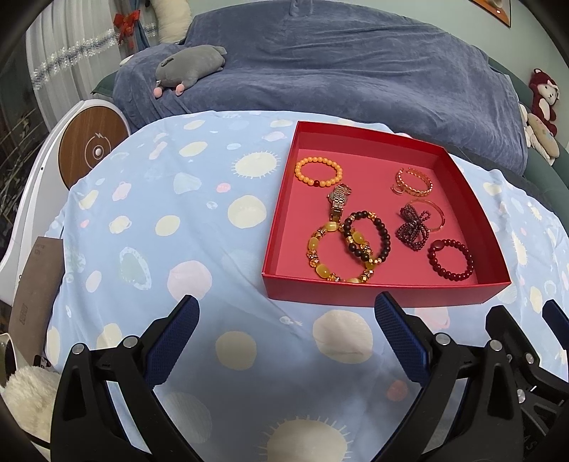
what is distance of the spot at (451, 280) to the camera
From the viewpoint of this photo, the spot at (451, 280) is 0.181 meters away.
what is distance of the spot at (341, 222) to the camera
From the viewpoint of this photo, the spot at (341, 222) is 0.233 meters away.
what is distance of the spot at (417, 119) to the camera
From the viewpoint of this photo, the spot at (417, 119) is 0.680 meters away.
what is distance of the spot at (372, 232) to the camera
From the viewpoint of this photo, the spot at (372, 232) is 0.223 meters away.
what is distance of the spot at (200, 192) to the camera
From the viewpoint of this photo, the spot at (200, 192) is 0.267 meters away.
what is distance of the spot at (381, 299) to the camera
From the viewpoint of this photo, the spot at (381, 299) is 0.097 meters away.
